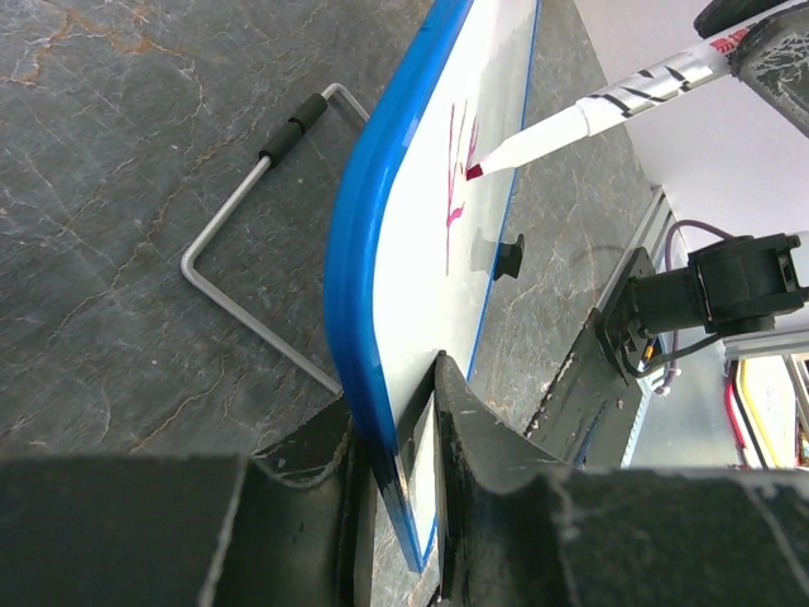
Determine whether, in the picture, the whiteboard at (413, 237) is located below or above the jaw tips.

In the picture, the whiteboard at (413, 237) is above the jaw tips.

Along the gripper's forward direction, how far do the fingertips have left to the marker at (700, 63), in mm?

41 millimetres.

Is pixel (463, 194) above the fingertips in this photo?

Yes.

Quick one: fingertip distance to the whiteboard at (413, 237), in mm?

73 millimetres in a straight line.

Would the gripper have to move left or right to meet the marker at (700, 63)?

Right for the marker at (700, 63).

